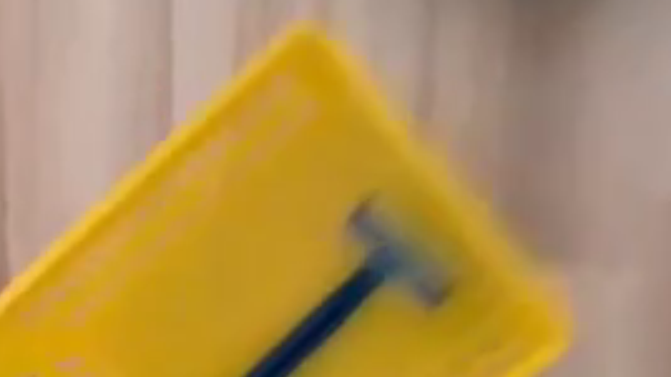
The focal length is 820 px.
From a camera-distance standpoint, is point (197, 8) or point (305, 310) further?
point (197, 8)

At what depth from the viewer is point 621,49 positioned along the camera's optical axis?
27.0 cm

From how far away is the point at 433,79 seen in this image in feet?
0.917

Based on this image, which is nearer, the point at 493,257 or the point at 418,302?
the point at 493,257

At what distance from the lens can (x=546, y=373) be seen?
0.862 ft

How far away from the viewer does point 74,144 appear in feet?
0.982

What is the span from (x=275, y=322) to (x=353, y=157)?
62mm

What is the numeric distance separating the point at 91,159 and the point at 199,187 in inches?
2.36

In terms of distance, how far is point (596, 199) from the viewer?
0.266 metres

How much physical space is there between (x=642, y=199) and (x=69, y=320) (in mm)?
188

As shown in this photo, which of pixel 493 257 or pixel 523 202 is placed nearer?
pixel 493 257

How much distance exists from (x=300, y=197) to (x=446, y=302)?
61mm

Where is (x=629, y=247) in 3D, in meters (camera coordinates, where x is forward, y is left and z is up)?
(0.263, -0.093, -0.019)

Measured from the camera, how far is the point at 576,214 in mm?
267

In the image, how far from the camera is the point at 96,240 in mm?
242

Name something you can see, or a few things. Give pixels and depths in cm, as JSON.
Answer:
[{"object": "dark blue razor", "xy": [300, 343], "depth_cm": 27.3}]

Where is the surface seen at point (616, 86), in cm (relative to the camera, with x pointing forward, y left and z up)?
(26.9, -8.9, 3.1)

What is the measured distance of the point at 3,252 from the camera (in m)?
0.300
